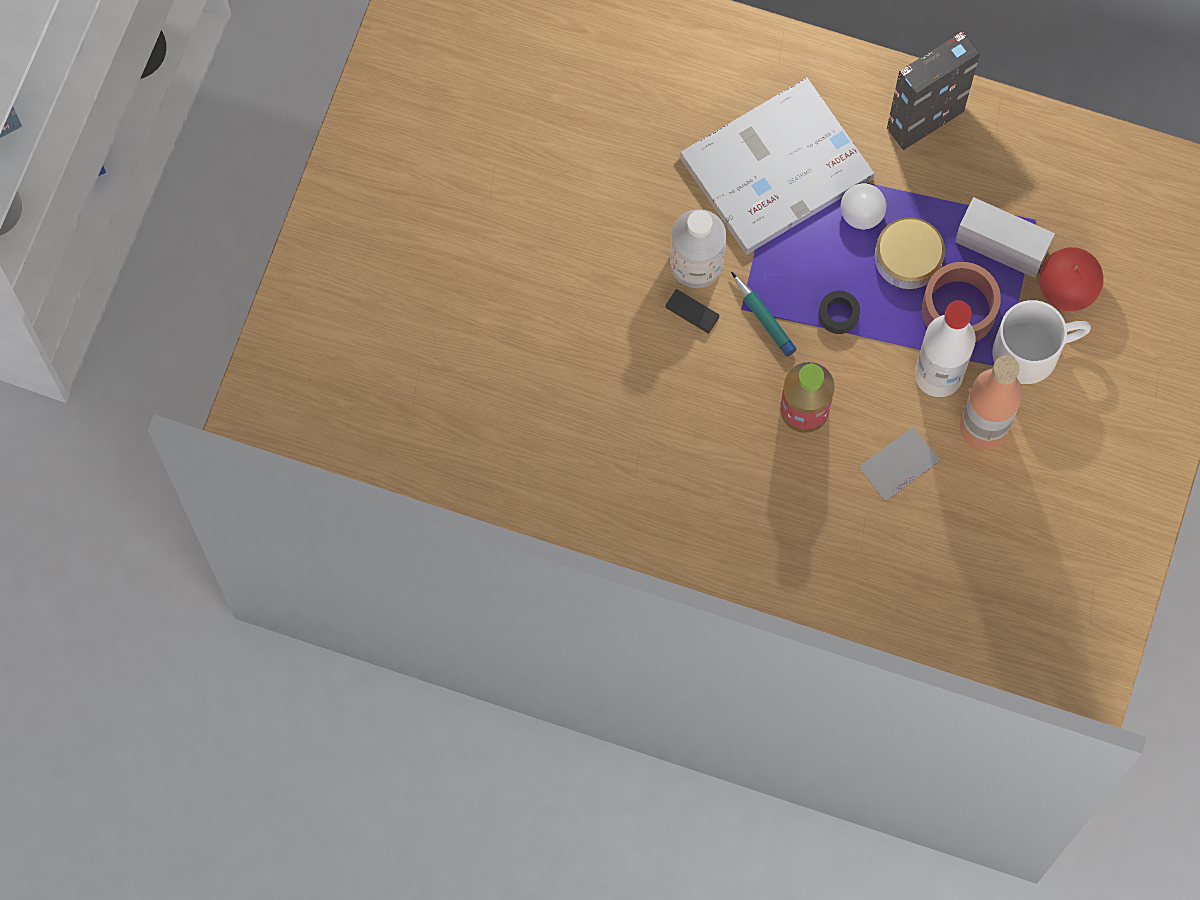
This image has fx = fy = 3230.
estimated depth of the can at [909, 252]:
3.99m
the surface at [1073, 276] range from camera:
3.94m
lens-to-surface at [146, 666] distance:
4.58m
the marker at [766, 318] depth value:
3.98m
the bottle at [697, 248] depth value:
3.91m
the surface at [1095, 290] camera distance:
3.95m
